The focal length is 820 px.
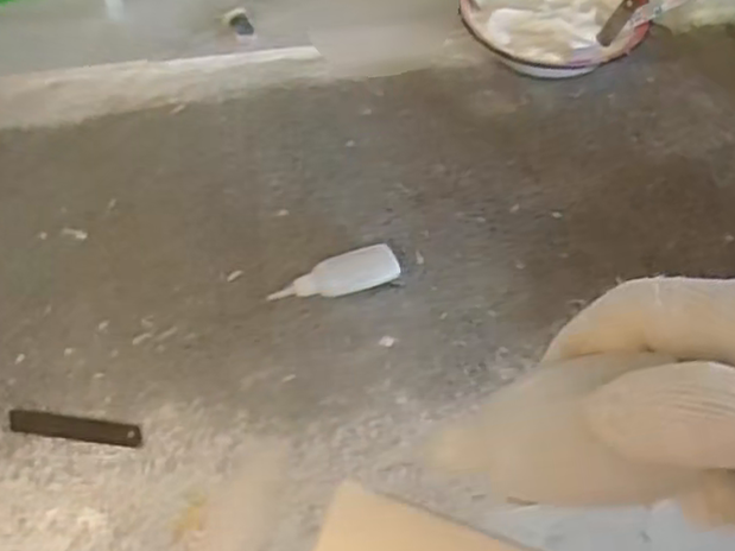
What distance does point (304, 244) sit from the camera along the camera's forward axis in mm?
688

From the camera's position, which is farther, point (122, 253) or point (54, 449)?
point (122, 253)

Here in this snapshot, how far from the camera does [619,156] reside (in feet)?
2.479

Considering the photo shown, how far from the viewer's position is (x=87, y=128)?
0.815 meters

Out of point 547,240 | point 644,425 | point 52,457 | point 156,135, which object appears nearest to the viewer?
point 644,425

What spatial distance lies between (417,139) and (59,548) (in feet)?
1.520

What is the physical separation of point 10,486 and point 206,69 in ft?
1.627

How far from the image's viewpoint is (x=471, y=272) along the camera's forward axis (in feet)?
2.153

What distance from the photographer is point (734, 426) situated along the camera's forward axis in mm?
215

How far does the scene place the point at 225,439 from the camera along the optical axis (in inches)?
21.81

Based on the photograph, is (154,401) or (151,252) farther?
(151,252)

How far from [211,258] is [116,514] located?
0.765ft

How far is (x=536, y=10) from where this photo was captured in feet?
2.814

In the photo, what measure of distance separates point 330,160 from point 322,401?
26.4 centimetres

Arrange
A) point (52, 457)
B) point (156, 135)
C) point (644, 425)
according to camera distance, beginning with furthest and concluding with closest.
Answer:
point (156, 135), point (52, 457), point (644, 425)

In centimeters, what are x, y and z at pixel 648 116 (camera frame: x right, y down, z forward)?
(27.6, -15.6, 79.6)

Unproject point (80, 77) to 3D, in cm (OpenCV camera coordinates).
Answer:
(-30.6, -21.0, 87.7)

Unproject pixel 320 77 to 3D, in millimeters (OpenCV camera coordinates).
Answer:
(-50, -208, 860)

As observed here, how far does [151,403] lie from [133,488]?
6.7 cm

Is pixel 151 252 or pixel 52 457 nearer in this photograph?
pixel 52 457

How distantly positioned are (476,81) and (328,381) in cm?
41.4

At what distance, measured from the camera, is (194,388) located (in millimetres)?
586

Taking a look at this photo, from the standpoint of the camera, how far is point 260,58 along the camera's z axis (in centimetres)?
88.8
